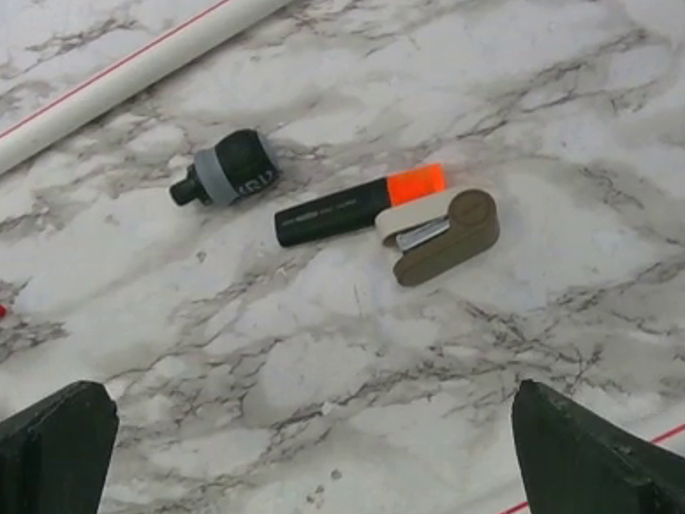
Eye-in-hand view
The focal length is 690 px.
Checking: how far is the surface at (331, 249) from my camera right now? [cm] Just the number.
42.0
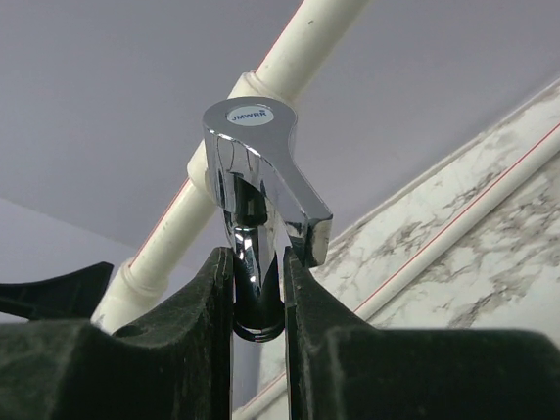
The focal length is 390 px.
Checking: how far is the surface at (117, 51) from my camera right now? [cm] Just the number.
50.4
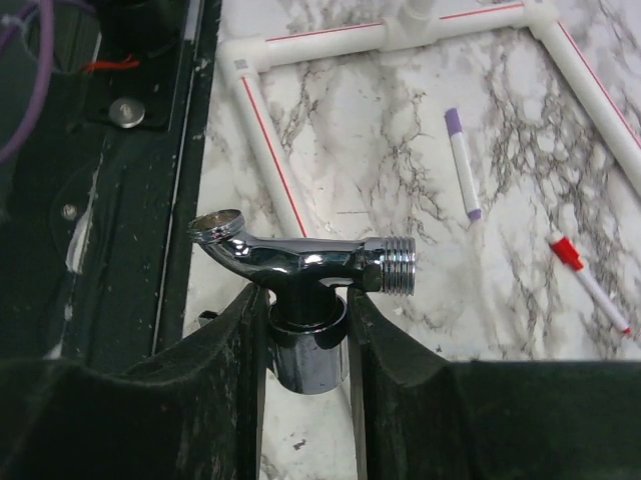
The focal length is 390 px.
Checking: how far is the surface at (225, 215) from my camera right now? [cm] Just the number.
13.5
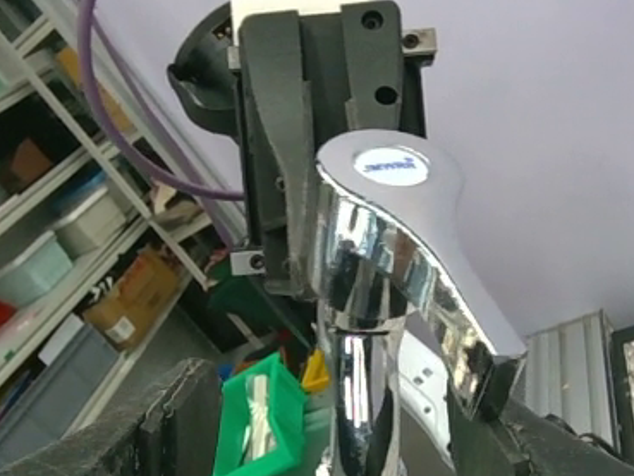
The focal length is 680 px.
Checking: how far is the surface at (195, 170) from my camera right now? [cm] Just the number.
76.9
